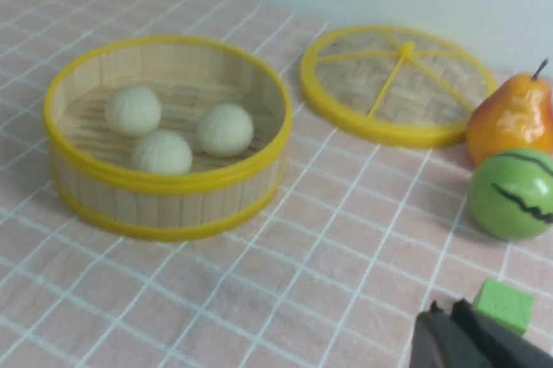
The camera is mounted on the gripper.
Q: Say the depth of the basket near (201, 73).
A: 60.4 centimetres or so.
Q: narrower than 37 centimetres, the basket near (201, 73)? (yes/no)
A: Yes.
